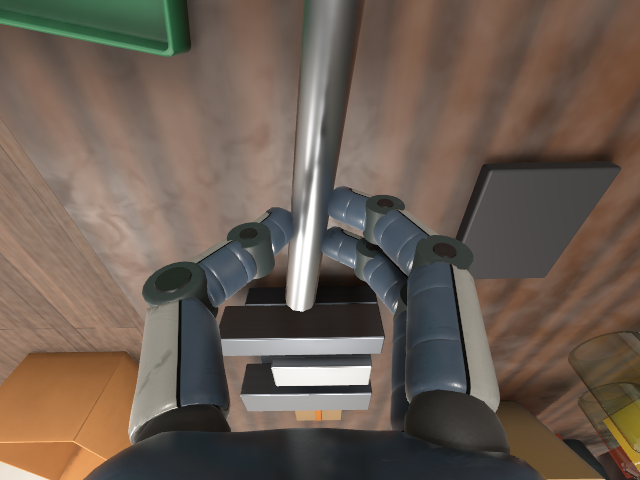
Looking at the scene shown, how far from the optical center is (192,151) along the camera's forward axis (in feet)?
0.69

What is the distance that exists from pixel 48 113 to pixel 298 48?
0.18 metres

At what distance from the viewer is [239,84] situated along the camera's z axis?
18.1cm

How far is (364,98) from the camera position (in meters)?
0.19

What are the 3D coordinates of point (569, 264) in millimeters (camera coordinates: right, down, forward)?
(261, 26, 286)

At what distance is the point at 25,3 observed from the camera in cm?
15.2

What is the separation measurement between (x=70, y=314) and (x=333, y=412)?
6.183 ft

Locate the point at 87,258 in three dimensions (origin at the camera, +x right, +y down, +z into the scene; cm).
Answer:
(-114.9, 9.1, 134.9)

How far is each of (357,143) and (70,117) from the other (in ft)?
0.68

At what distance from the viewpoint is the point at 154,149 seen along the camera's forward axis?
20.8cm

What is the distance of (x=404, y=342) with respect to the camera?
7.6 centimetres

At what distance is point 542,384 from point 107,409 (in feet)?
7.44

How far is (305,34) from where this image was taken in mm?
73

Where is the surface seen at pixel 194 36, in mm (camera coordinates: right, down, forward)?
(-76, -123, 165)

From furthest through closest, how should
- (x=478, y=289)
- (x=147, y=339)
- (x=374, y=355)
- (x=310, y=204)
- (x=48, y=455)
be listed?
(x=48, y=455) → (x=374, y=355) → (x=478, y=289) → (x=310, y=204) → (x=147, y=339)

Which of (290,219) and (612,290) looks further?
(612,290)

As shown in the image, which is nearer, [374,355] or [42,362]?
[374,355]

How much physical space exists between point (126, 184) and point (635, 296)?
54.8cm

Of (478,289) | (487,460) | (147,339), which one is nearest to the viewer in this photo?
(487,460)

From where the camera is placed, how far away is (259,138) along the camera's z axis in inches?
8.00

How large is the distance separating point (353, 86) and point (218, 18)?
0.292 feet

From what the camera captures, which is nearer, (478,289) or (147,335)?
(147,335)

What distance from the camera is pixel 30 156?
211 mm
